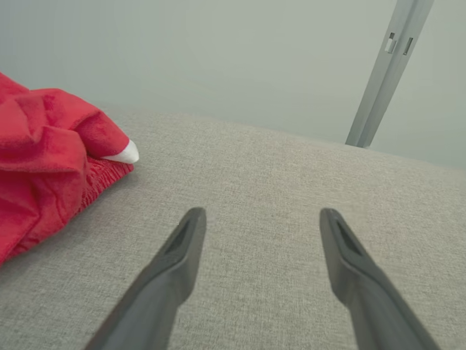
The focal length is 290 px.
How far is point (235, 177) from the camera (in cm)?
29.0
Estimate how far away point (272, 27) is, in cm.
60.4
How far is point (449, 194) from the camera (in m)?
0.336
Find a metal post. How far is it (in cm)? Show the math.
Pixel: (382, 76)
Endpoints: (374, 65), (401, 77)
Size in the image = √((401 - 374)² + (77 - 65)²) = 30 px
True size ≈ 6.9 cm
Distance from the camera = focal length · true size / size in the image = 290 · 6.9 / 30 = 66.7 cm
